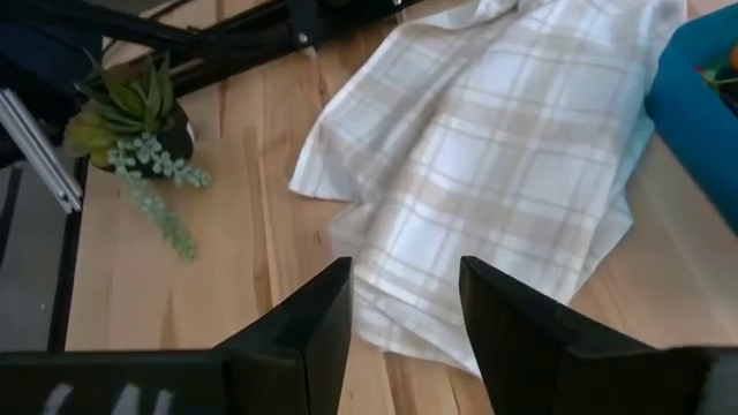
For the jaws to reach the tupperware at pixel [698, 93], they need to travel nineteen centimetres right, four centimetres up and fifteen centimetres forward.
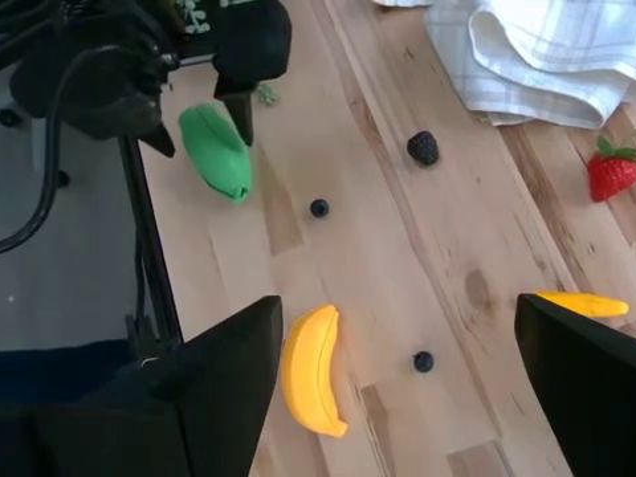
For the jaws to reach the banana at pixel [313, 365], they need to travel five centimetres left, fourteen centimetres down and seventeen centimetres forward.
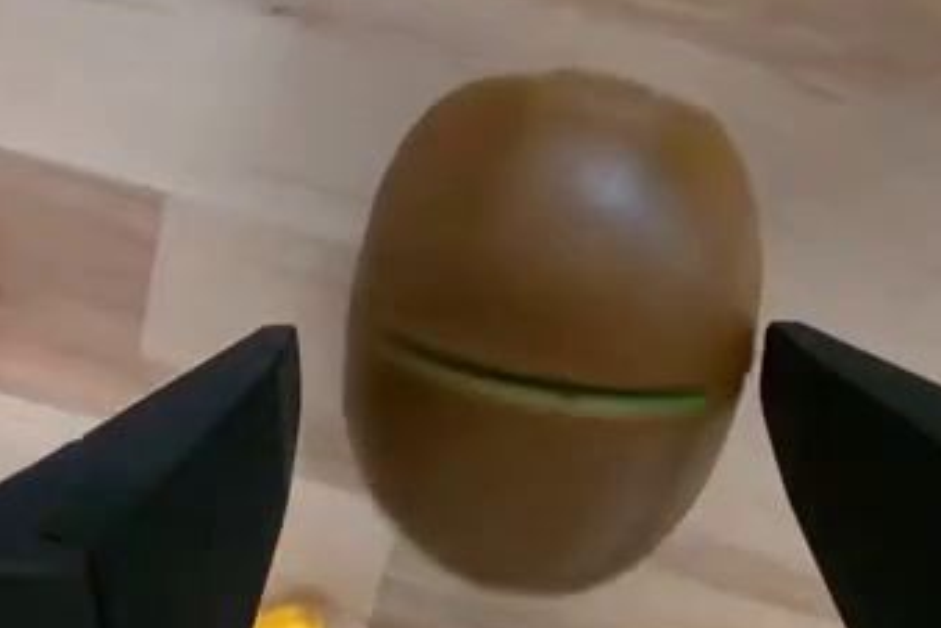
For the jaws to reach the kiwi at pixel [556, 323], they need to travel zero centimetres right, one centimetre up and one centimetre back.
